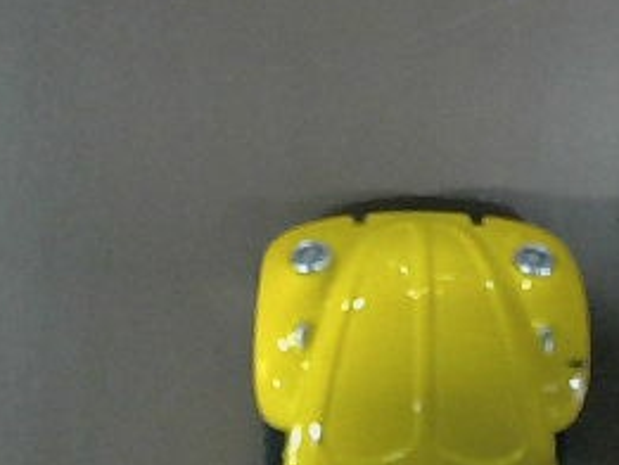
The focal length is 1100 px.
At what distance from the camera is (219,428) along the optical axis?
0.18m

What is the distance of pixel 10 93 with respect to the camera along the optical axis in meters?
0.17

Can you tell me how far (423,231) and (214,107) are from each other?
41 mm

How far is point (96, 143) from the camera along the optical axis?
17.4 centimetres

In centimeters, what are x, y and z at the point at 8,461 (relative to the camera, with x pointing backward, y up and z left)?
(-18.5, -3.7, 4.9)

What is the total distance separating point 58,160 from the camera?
0.574 ft

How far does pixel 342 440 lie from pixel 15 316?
2.49 inches

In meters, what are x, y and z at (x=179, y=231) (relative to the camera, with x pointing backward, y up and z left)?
(-0.177, 0.000, 0.021)

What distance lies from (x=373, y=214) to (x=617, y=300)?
46 mm

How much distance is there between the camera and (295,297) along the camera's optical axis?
0.16 meters

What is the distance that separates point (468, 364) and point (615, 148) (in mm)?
49

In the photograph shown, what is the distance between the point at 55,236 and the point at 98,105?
2.2cm

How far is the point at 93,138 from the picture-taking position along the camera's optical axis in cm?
17.4

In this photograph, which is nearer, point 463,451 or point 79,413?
point 463,451

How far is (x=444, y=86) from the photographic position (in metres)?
0.17

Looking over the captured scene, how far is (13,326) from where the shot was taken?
18.0cm

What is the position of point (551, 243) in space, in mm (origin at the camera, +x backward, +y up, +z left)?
(-157, -2, -35)

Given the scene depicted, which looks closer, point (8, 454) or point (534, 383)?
point (534, 383)

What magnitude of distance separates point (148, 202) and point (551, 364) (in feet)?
0.22

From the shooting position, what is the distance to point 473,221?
15.9cm

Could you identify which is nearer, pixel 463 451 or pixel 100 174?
pixel 463 451
